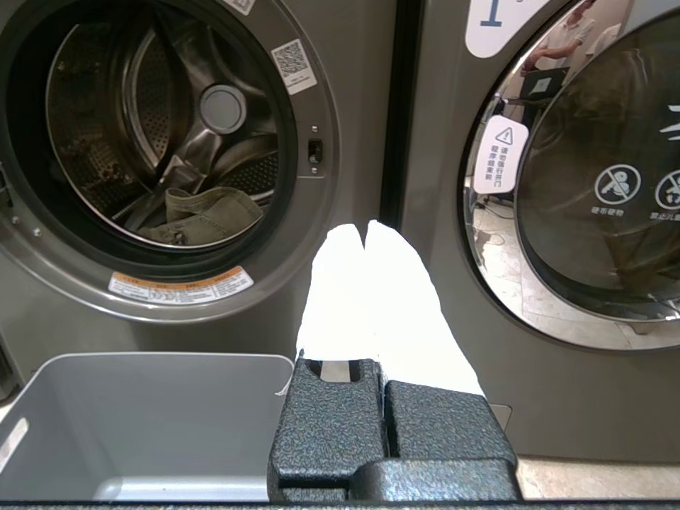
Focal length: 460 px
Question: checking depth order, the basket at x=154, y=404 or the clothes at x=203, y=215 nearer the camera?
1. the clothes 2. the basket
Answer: 2.

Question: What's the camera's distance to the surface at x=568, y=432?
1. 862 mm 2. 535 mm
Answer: 1.

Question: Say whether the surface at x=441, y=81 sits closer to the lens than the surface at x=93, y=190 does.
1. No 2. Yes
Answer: 2.

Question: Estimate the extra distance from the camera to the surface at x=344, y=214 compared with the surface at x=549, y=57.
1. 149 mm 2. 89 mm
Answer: 1.

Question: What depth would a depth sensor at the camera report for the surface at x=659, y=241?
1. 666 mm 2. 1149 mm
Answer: 1.

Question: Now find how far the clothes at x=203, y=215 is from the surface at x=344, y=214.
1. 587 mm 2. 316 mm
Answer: 2.

